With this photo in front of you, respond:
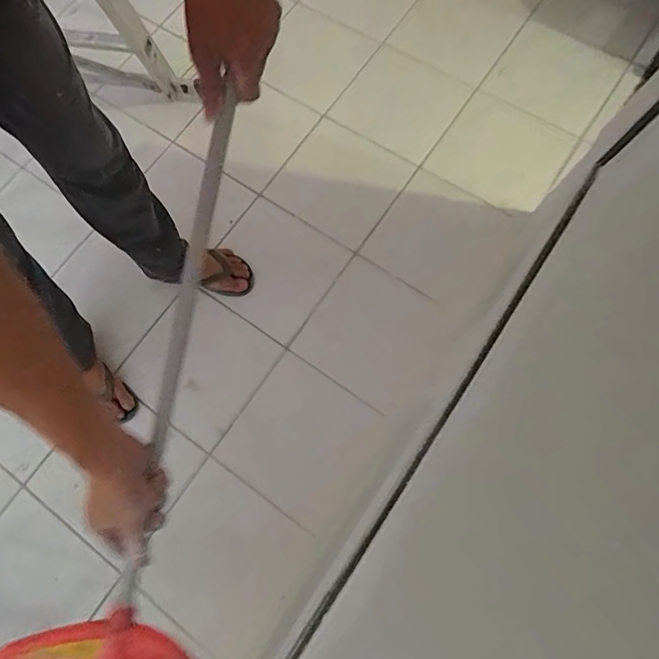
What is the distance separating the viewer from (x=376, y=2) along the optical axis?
163.6cm

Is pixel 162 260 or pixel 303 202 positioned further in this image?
pixel 303 202

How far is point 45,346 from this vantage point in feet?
1.127

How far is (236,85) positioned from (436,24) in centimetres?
139.0

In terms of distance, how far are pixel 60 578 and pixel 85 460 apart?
2.613 feet

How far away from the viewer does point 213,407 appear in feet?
3.487

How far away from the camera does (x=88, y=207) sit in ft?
2.592

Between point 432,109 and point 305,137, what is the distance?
369 mm

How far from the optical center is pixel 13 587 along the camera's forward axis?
931 millimetres

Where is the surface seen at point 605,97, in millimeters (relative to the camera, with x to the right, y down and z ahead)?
(751, -651, 1413)

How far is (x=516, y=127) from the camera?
53.25 inches

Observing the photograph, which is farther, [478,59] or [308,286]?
[478,59]

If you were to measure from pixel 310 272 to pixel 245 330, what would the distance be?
0.749 ft

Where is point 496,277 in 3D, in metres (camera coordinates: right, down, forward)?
(0.395, -0.127, 1.205)

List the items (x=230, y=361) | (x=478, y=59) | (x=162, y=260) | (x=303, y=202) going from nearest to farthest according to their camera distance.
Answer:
(x=162, y=260)
(x=230, y=361)
(x=303, y=202)
(x=478, y=59)

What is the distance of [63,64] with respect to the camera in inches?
21.99

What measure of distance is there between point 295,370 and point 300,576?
440 millimetres

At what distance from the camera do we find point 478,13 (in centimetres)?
149.3

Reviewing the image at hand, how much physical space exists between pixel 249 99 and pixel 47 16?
32.8cm

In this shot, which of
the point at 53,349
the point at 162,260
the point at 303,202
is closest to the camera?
the point at 53,349

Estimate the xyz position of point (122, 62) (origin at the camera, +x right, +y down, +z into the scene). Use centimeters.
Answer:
(-53.5, -68.0, 110.4)

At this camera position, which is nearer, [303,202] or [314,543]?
[314,543]

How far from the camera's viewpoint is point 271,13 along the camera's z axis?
1.471ft
